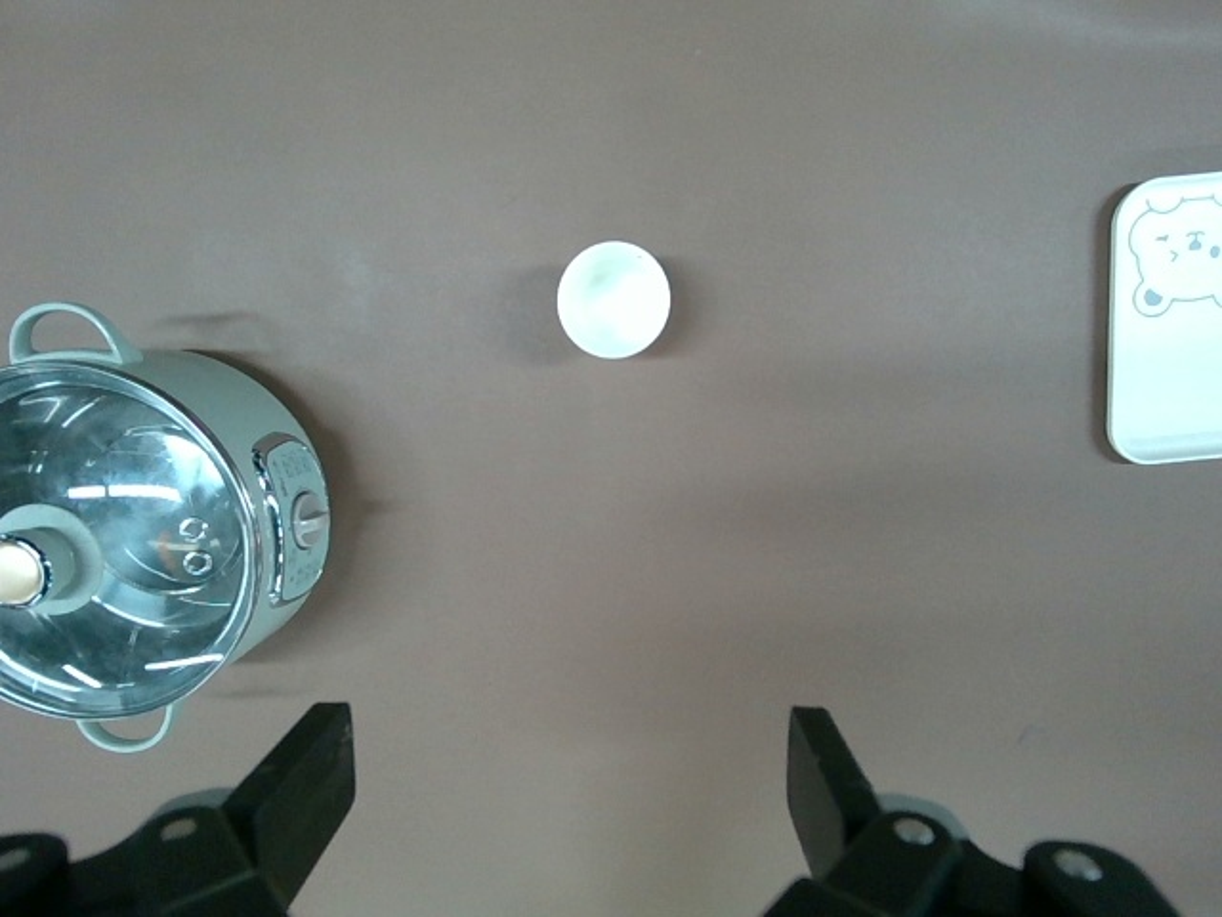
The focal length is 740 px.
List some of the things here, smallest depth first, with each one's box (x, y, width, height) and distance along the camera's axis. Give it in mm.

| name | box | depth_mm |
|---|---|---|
| white round cup | [558, 241, 112, 118] | 524 |
| electric cooking pot | [0, 304, 330, 447] | 551 |
| white rectangular tray | [1107, 172, 115, 292] | 582 |

